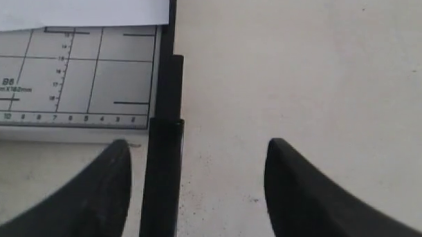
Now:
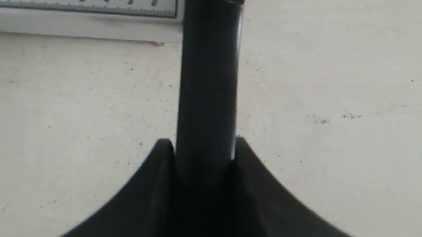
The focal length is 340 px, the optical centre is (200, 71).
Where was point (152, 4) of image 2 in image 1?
[132, 121]
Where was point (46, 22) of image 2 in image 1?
[60, 134]
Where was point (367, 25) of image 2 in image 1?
[282, 128]
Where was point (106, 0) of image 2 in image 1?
[101, 119]
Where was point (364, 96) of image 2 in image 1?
hidden
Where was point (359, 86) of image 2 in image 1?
hidden
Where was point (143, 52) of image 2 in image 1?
hidden
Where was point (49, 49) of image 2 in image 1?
[58, 152]
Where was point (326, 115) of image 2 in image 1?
[257, 195]
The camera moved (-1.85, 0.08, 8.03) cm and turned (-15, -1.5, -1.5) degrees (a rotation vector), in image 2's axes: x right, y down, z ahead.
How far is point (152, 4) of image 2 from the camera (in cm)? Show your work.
In image 1: (132, 121)
Lens distortion: small
Corrected for the turn = (132, 121) rotated by (15, 1.5, 1.5) degrees = (141, 30)
Shift in y = 30 − 4 = 26 px
Pixels from centre = 30 − 71 = -41 px
Depth = (focal length × move down − pixels from centre × move ahead) / shift = (340 × 0.08 − (-41) × 8.03) / 26 = (27.2 − (-329.23)) / 26 = 356.43 / 26 = 13.7 cm
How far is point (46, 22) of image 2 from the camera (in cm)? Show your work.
In image 1: (60, 134)
Lens distortion: small
Corrected for the turn = (60, 134) rotated by (15, 1.5, 1.5) degrees = (72, 41)
Shift in x = 72 − 46 = 26 px
Pixels from centre = 72 − 200 = -128 px
Depth = (focal length × move right − pixels from centre × move ahead) / shift = (340 × (-1.85) − (-128) × 8.03) / 26 = (-629 − (-1027.84)) / 26 = 398.84 / 26 = 15.3 cm
